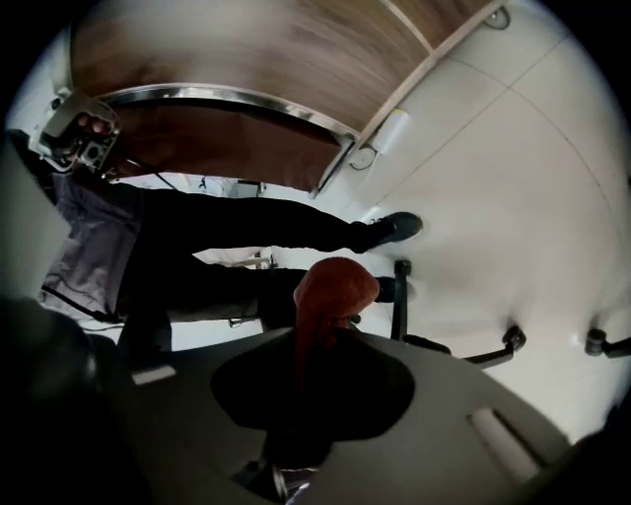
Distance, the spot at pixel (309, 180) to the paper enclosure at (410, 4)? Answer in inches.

No paper enclosure in this image.

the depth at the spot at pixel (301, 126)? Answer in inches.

16.6

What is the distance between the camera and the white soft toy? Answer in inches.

No white soft toy in view.

